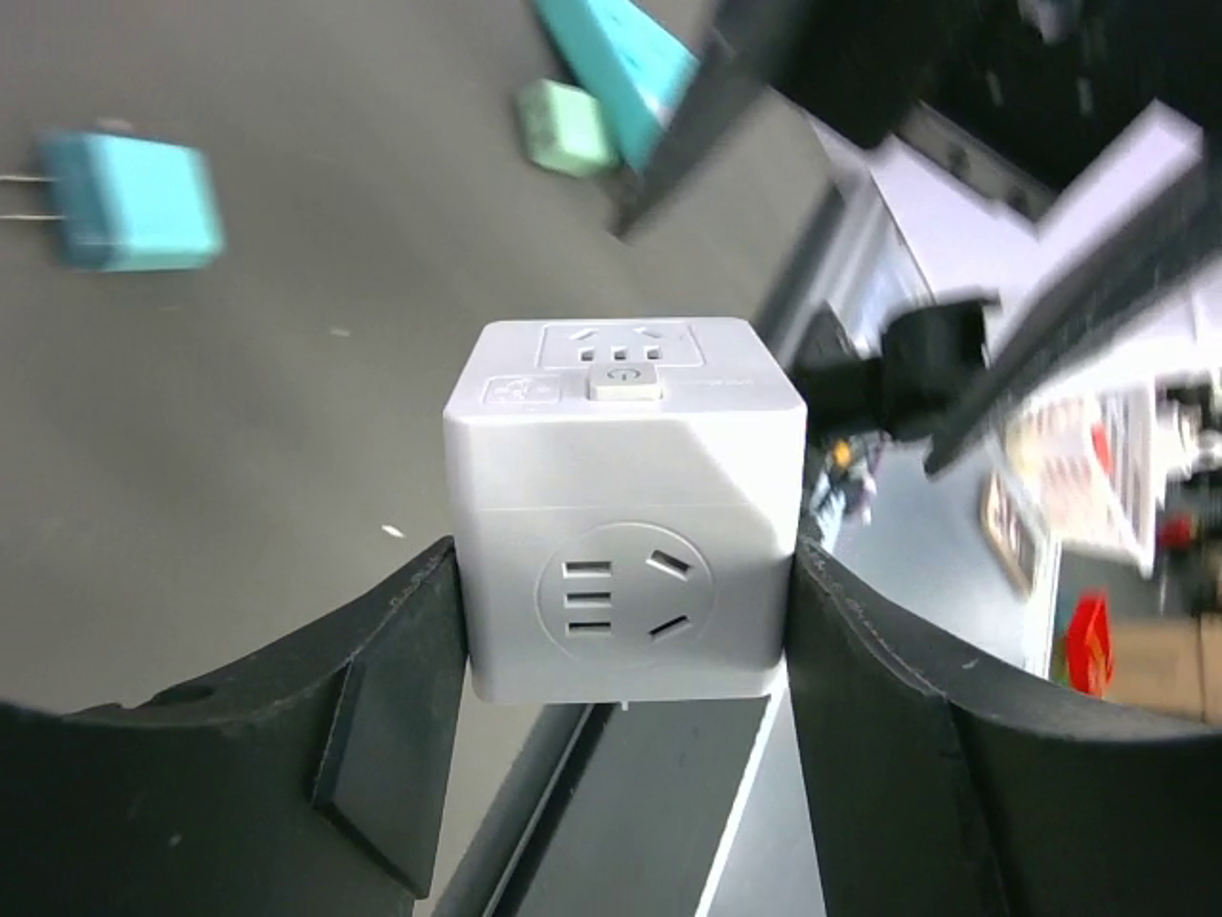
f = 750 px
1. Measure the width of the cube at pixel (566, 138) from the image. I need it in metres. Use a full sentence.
The real-world width of the cube at pixel (566, 138) is close to 0.048m.
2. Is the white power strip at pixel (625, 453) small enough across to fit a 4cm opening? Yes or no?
No.
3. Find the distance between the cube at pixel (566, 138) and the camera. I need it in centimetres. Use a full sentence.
Relative to the camera, the cube at pixel (566, 138) sits at a depth of 40.8cm.
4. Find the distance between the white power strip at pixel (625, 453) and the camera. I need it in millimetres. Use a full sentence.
The distance from the camera to the white power strip at pixel (625, 453) is 116mm.
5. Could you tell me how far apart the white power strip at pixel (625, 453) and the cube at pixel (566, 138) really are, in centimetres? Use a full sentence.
The direct distance between the white power strip at pixel (625, 453) and the cube at pixel (566, 138) works out to 34.2cm.
